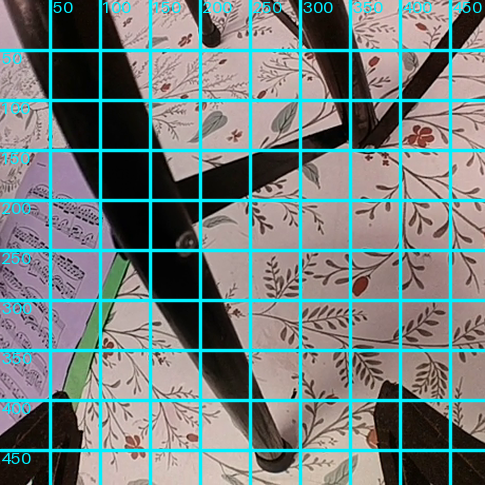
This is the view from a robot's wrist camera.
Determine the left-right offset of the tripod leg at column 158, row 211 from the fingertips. 1.2 centimetres left
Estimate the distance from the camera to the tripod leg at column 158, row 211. Approximately 5.6 centimetres
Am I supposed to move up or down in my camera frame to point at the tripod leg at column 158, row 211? Up
